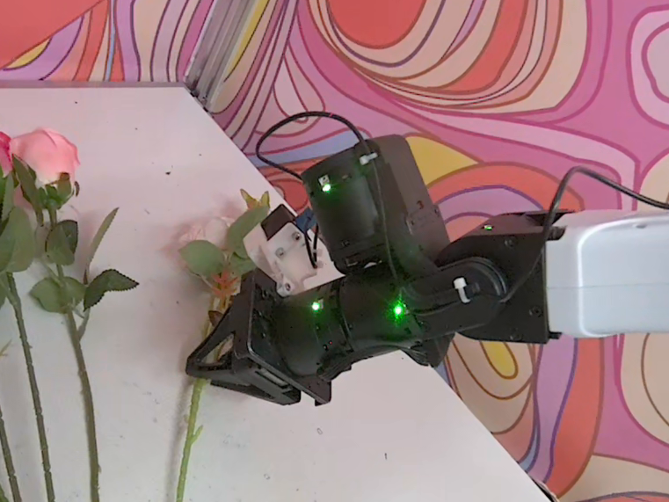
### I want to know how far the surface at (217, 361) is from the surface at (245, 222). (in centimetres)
~15.6 cm

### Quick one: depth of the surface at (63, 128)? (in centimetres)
~61.0 cm

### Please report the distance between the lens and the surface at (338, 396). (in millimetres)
~564 mm

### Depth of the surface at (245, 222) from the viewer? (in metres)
~0.563 m

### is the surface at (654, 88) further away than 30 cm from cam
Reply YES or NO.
YES

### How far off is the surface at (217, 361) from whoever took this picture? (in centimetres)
~44.6 cm

